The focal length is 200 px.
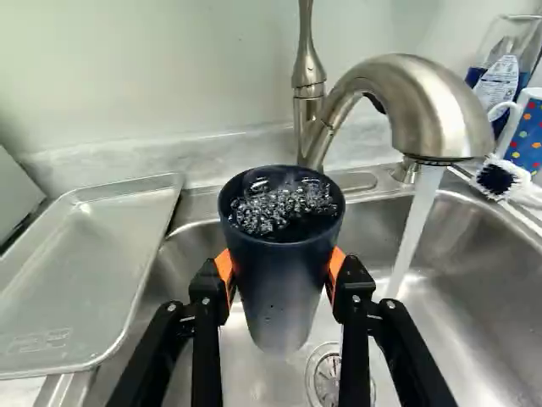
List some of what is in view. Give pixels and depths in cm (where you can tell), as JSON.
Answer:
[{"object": "faucet", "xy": [416, 102], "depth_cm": 11.8}, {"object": "brush", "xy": [500, 179], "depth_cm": 30.3}, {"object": "dark blue cup", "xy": [284, 292]}, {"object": "metal tray", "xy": [81, 275], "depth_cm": 26.9}, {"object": "dotted blue mug", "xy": [527, 140]}]

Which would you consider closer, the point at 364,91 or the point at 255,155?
the point at 364,91

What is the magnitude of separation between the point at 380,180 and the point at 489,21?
12.73 inches

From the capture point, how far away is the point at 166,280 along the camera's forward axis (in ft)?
1.00

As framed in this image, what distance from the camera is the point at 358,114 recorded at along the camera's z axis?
39.9 centimetres

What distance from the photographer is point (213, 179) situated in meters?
0.42

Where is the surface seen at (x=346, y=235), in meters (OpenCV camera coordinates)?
(0.132, 0.046, 0.393)

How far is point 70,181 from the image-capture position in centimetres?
38.2

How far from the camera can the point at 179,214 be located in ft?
1.17

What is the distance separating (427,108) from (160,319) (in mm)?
192

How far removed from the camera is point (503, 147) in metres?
0.34

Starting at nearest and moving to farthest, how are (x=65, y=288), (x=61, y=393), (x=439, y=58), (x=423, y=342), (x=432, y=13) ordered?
(x=423, y=342), (x=61, y=393), (x=65, y=288), (x=432, y=13), (x=439, y=58)

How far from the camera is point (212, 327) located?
10.8cm

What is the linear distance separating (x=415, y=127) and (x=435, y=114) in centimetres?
1.1

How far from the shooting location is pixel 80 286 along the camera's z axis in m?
0.26

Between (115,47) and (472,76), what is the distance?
58.9 cm

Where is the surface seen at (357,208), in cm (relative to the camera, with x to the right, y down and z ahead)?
(14.0, -0.6, 35.9)

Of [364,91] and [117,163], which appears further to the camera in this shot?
[117,163]
